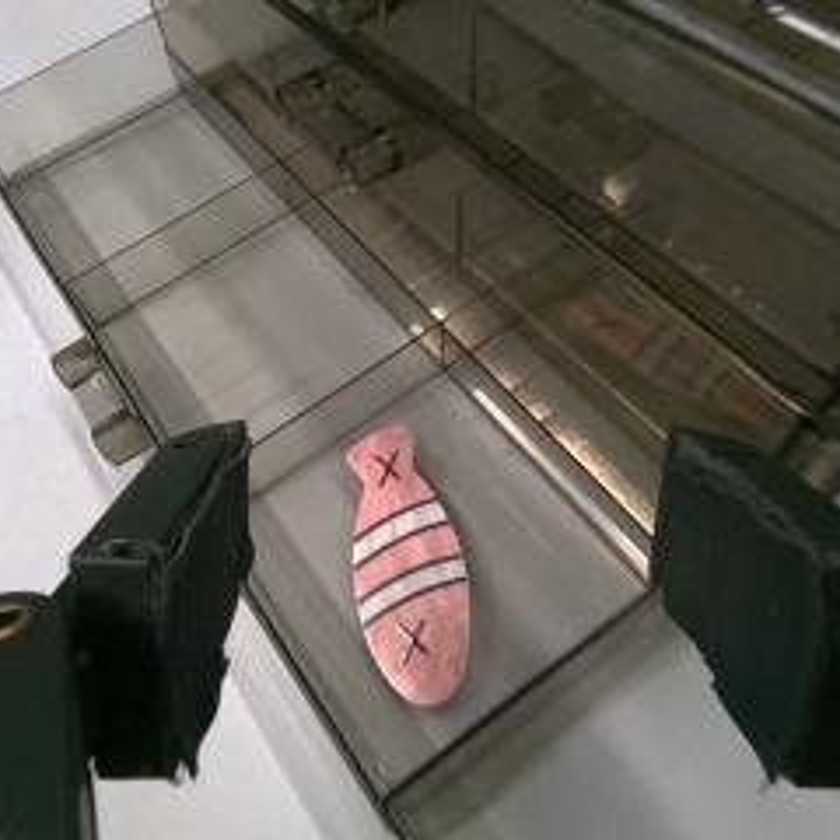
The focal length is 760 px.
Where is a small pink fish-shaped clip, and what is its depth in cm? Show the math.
Pixel: (411, 586)
Opposite edges: (394, 429), (424, 704)
Size in pixels = √((424 - 394)² + (704 - 429)²) = 277 px
Physical size ≈ 5.8 cm
Distance = focal length × physical size / size in pixels = 760 × 5.8 / 277 = 15.9 cm
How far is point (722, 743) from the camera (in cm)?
14.0
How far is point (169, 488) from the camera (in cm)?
7.9
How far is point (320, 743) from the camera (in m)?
0.146
